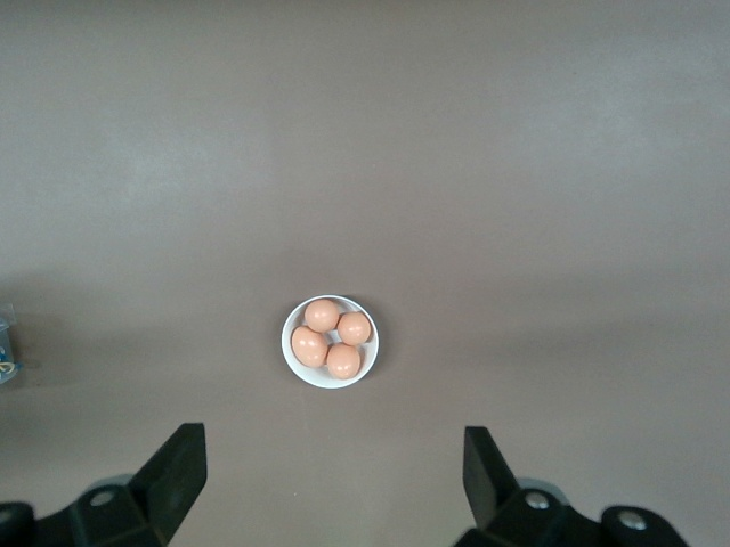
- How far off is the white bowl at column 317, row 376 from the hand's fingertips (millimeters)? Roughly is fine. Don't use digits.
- four hundred millimetres
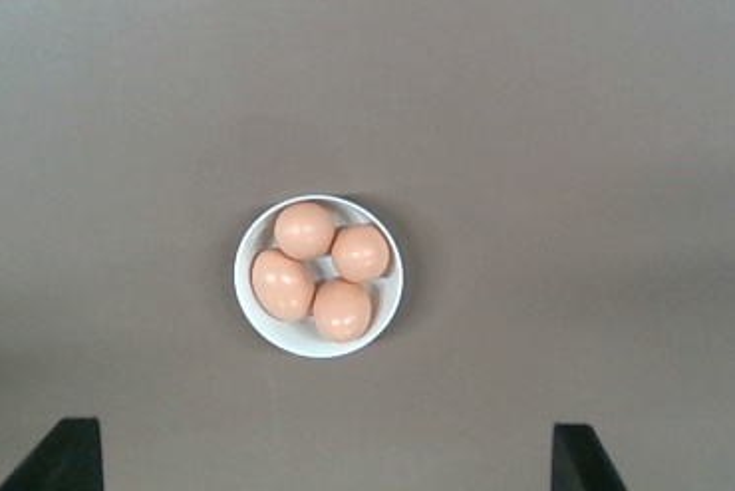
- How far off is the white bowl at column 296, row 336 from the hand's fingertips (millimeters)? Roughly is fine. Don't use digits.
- four hundred one millimetres
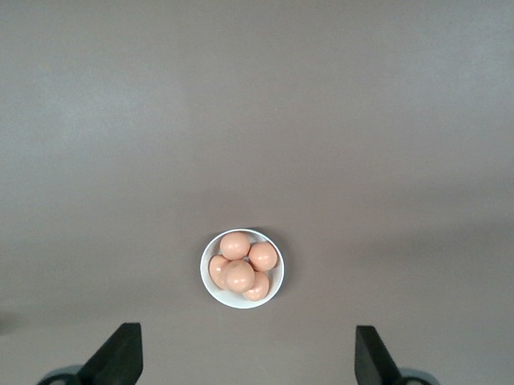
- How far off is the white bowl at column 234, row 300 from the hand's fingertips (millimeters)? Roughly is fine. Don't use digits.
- three hundred seventy-nine millimetres
